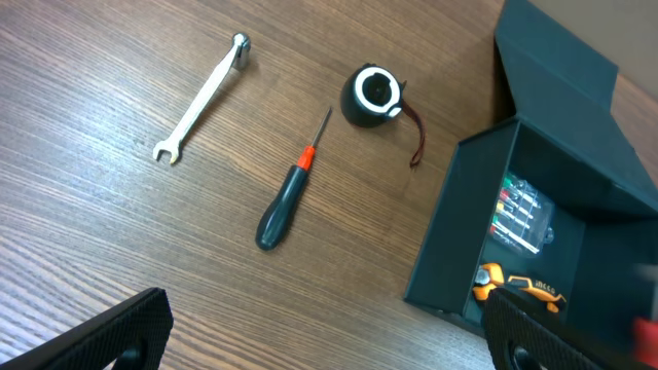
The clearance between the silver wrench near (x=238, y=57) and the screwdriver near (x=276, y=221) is 0.082m.
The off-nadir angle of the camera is 20°.
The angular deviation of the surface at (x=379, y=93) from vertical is 80°.
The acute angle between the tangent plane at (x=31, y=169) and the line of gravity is 90°.
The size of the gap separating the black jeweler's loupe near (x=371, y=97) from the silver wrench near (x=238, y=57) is 0.089m.
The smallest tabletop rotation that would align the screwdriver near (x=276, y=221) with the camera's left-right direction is 64°.
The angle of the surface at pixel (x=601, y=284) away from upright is 4°.
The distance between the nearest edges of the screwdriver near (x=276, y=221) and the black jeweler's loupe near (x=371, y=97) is 0.020m.
